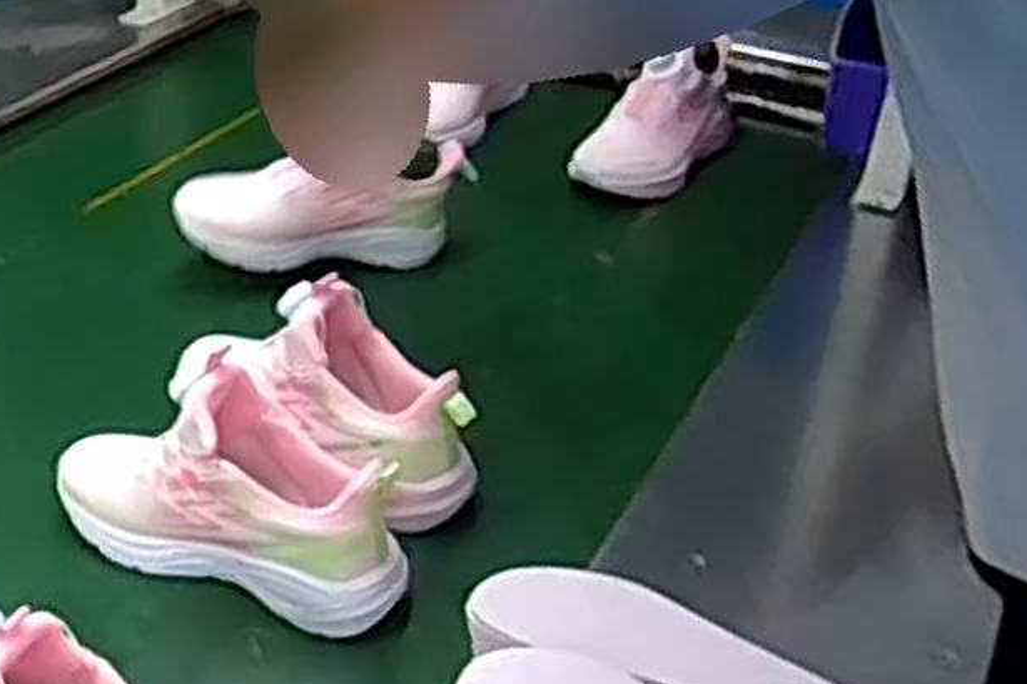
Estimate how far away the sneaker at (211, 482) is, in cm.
82.1
